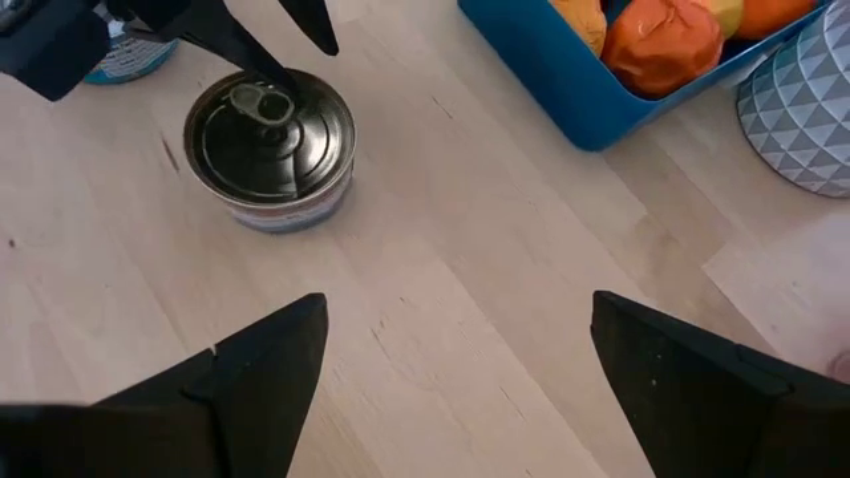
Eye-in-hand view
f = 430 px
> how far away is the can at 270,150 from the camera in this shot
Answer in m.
about 0.218 meters
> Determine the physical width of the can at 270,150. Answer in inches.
about 3.2 inches
